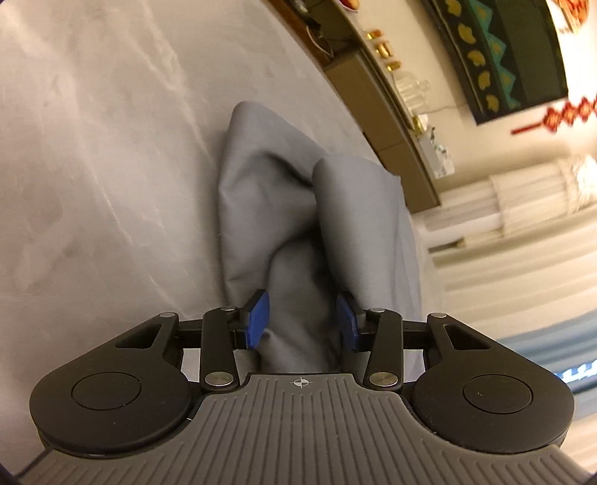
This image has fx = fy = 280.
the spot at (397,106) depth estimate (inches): 54.5
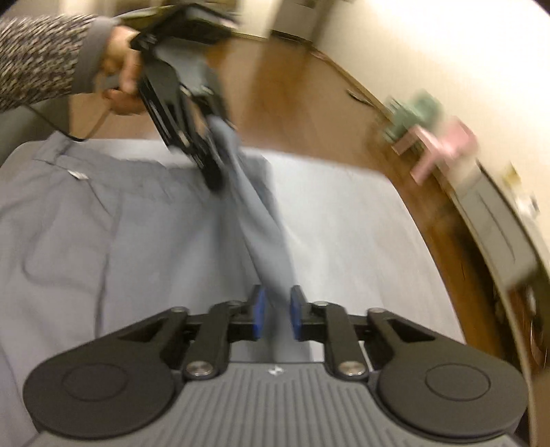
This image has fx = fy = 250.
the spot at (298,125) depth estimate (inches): 57.5
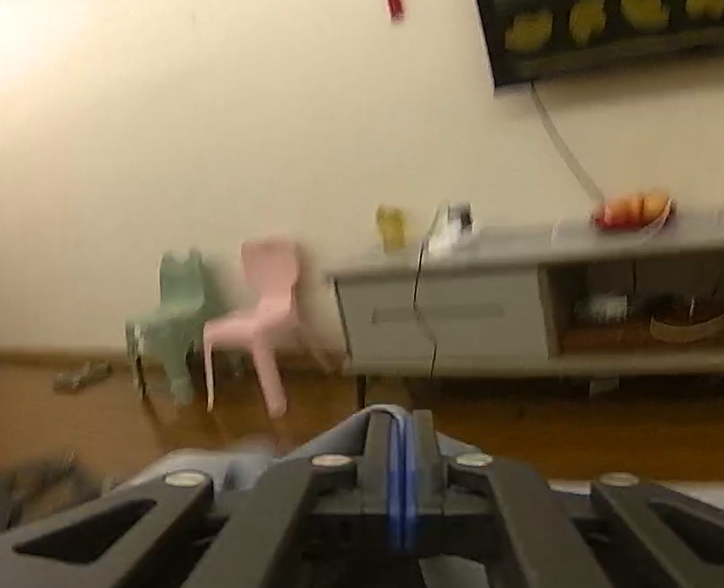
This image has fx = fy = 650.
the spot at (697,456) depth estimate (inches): 52.4
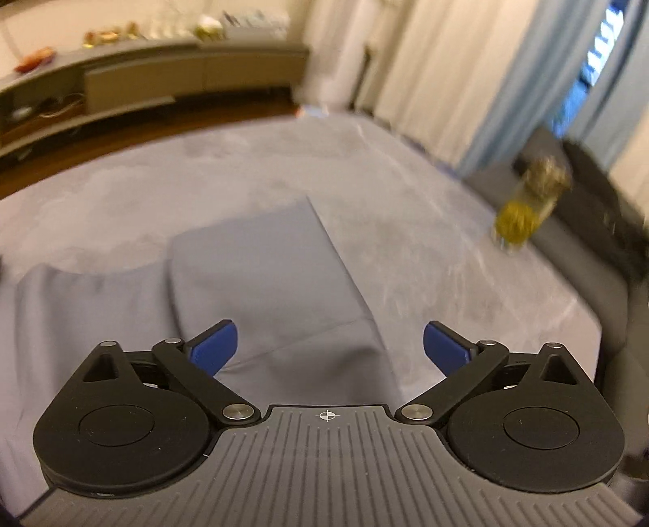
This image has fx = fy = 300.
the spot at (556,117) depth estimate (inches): 42.3
